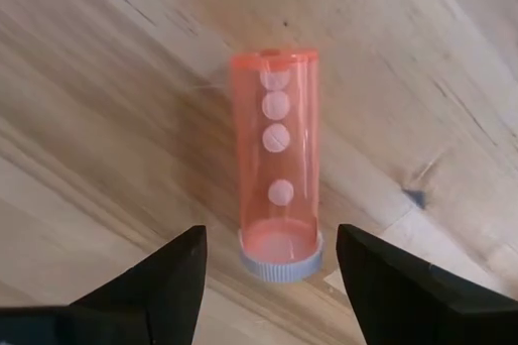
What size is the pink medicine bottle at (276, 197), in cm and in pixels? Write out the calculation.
Actual size ≈ 6.7 cm
Edges: (273, 49), (279, 281)
Size in the image = √((279 - 273)² + (281 - 49)²) = 232 px
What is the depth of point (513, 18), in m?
0.089
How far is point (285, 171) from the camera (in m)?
0.099
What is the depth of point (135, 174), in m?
0.108
